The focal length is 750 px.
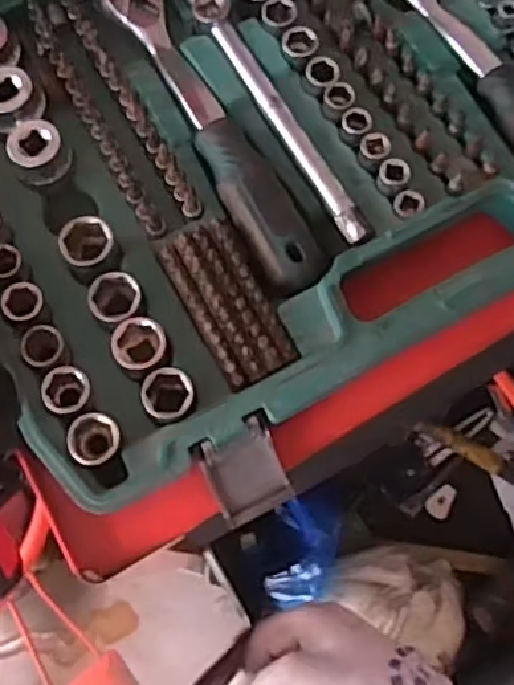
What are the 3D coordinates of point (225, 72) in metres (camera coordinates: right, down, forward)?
(-0.019, -0.165, 0.447)

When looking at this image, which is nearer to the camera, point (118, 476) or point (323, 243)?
point (118, 476)

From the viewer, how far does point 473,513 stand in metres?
1.203

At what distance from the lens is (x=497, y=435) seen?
1.222m

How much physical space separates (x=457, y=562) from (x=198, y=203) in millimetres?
897

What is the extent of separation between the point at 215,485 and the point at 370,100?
24.5 cm

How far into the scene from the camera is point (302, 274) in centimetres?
40.4

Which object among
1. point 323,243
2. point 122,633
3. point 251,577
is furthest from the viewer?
point 122,633

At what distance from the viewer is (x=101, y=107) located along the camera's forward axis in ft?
1.503

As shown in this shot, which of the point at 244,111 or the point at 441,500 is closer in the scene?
the point at 244,111

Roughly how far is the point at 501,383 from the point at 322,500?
370 millimetres

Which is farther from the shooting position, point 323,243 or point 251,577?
point 251,577

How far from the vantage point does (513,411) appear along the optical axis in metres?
1.229

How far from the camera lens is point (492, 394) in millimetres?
1229

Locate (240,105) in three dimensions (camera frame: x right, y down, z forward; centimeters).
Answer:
(-1.0, -14.2, 44.1)

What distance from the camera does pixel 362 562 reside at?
110.4 centimetres

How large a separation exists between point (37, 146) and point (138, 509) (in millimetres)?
211

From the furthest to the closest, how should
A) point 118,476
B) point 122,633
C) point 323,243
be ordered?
point 122,633 > point 323,243 > point 118,476

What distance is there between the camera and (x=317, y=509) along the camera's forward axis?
106.7 centimetres

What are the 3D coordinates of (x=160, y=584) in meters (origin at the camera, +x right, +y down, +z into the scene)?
(-0.177, 0.435, 1.399)

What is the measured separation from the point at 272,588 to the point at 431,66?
2.546 feet

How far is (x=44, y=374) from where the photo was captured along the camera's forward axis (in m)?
0.379

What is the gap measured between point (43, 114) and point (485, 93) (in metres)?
0.264
